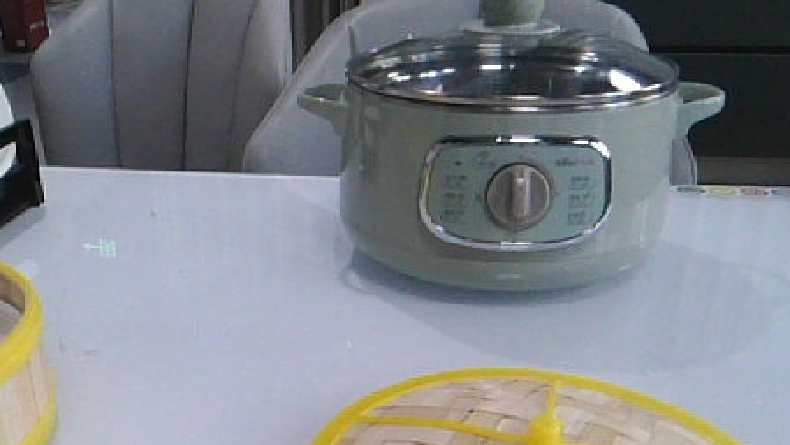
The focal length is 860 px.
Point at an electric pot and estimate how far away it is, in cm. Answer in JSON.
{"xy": [509, 138], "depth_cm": 54.2}
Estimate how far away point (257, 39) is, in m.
1.483
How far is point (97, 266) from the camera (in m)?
0.682
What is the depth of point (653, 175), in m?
0.586
